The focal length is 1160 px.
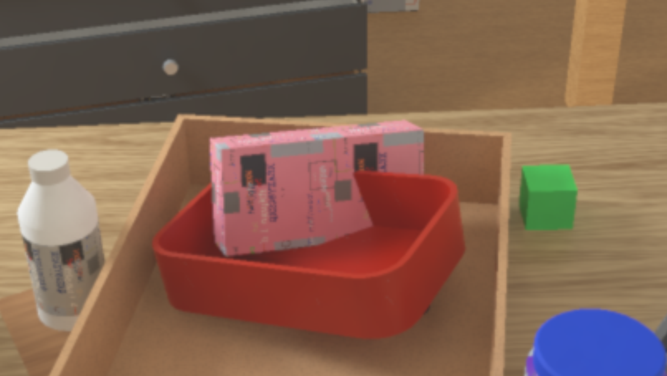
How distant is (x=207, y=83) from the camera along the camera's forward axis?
222.8 centimetres

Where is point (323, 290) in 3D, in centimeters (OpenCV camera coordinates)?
(-0.7, 7.5, 83.9)

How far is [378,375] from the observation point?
34.23 inches

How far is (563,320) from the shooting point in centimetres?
69.8

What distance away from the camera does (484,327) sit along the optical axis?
91.4 centimetres

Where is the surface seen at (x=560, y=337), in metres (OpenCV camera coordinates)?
(0.133, 0.088, 0.686)

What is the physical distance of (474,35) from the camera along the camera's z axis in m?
2.77

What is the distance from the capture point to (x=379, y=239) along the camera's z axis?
962 millimetres

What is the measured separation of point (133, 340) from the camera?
905 mm

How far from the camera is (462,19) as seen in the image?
111.90 inches

